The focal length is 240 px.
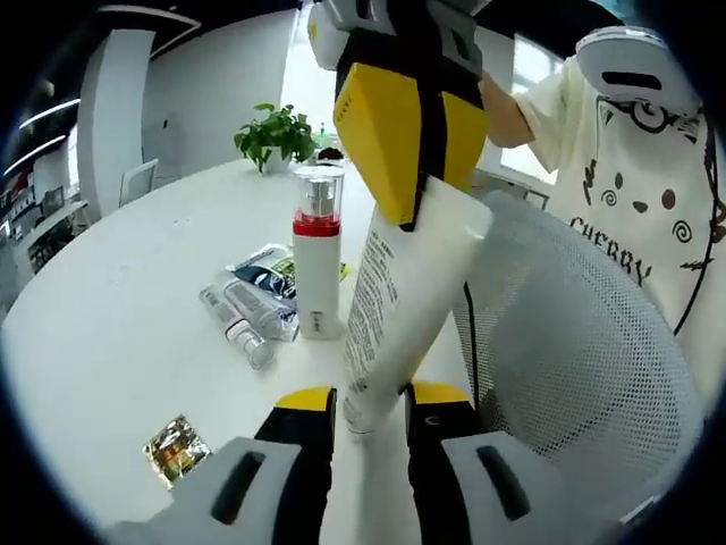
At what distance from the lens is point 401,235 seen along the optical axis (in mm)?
75

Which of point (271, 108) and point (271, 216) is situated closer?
point (271, 216)

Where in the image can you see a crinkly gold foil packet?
(176, 446)

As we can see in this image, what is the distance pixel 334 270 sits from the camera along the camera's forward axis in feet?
0.663

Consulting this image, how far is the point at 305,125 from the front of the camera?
3.045ft

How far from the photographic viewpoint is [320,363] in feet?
0.708

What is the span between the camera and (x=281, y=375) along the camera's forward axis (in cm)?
19.8

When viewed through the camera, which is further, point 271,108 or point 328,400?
point 271,108

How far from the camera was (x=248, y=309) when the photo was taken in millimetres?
222

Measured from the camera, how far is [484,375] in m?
0.223

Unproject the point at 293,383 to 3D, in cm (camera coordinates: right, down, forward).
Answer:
(-6.8, 10.1, 19.3)

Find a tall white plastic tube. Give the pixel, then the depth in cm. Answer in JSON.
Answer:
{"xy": [397, 307], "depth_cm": 7.8}

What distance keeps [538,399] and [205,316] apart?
0.383 meters

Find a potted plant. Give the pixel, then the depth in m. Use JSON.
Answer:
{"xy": [276, 136], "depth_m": 0.819}

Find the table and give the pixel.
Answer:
(114,341)

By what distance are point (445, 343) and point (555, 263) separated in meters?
0.163

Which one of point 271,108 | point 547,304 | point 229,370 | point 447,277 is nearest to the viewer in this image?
point 447,277

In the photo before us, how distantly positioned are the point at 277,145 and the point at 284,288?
2.698ft

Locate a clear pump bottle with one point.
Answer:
(317, 256)

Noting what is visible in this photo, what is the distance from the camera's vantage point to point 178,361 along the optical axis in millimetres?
177

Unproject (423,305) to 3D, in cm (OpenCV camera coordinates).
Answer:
(1.6, 1.0, 6.9)

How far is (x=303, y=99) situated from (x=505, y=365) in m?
2.725
